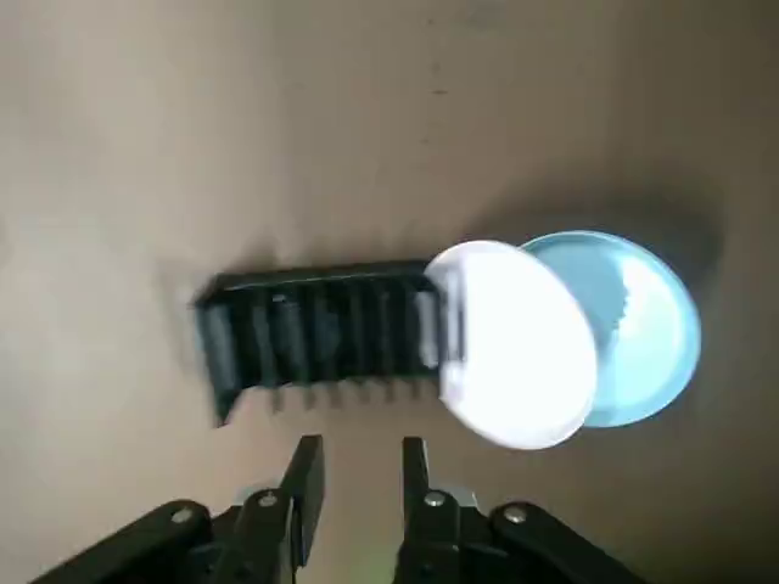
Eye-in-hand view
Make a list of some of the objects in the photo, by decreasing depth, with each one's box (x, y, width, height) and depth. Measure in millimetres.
1. light blue plate: [521, 231, 180, 196]; 445 mm
2. black dish rack: [194, 260, 249, 163]; 435 mm
3. white plate: [426, 241, 172, 208]; 425 mm

